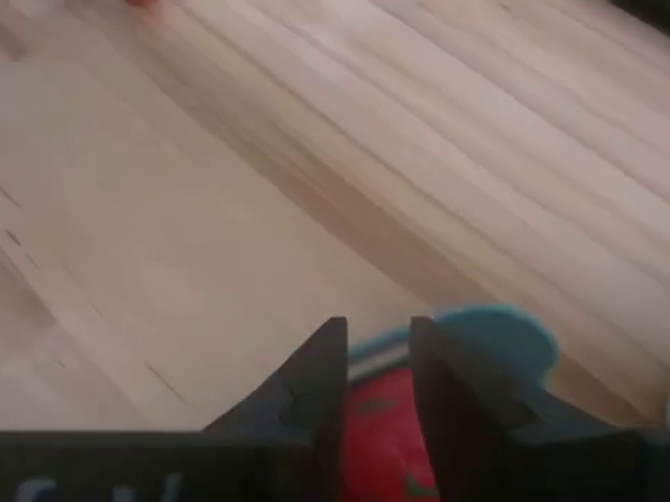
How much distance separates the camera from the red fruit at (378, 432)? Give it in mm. 134 mm.
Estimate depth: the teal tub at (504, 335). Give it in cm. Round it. 14 cm.
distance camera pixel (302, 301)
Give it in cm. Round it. 20 cm.
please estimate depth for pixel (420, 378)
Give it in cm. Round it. 9 cm.
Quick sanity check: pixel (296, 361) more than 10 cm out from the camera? No.
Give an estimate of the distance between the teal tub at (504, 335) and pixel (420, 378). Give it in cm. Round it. 6 cm.
